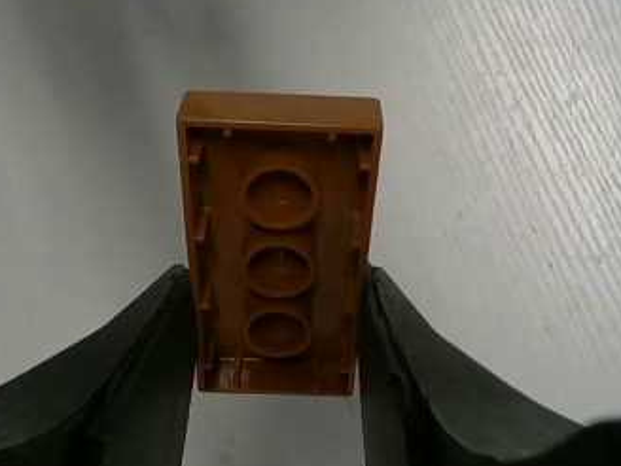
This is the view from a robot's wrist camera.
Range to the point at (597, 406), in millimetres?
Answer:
275
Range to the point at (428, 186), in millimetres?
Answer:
284
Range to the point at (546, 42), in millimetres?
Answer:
275
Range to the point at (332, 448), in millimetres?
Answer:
294
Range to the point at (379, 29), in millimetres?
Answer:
286
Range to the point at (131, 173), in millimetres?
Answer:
307
